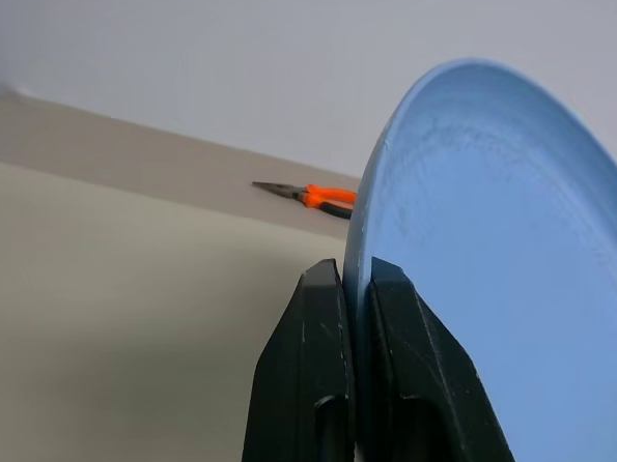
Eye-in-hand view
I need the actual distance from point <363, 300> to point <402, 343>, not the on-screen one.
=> About 1.4 cm.
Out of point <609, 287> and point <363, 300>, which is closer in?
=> Point <363, 300>.
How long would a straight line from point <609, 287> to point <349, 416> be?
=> About 19.6 cm.
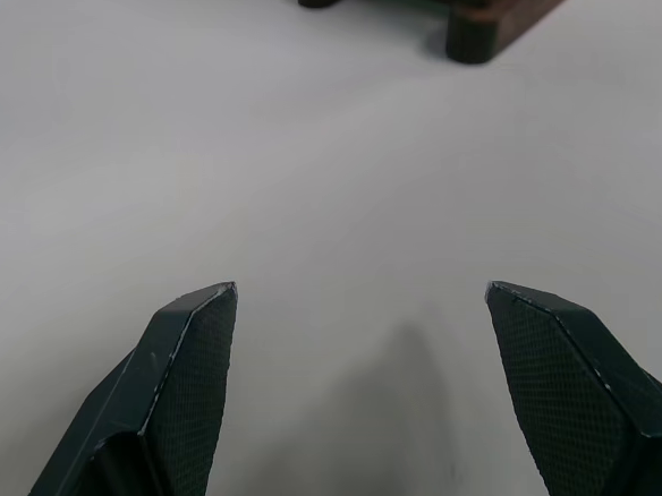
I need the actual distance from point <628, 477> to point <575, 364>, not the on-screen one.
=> About 1.6 cm.
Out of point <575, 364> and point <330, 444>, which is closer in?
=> Point <575, 364>.
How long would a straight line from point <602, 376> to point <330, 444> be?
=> About 6.2 cm.
